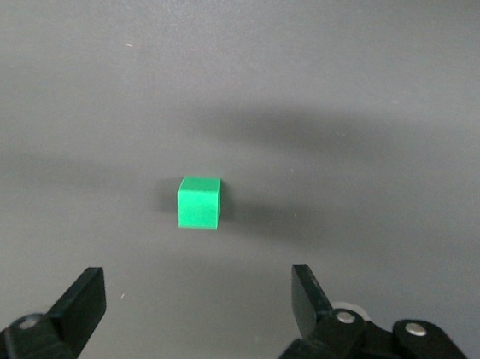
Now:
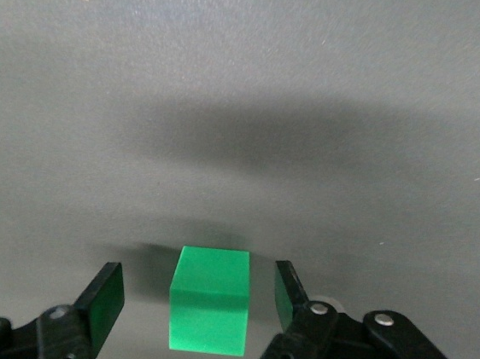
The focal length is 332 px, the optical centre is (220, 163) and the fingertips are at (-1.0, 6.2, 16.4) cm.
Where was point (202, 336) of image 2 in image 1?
[196, 216]
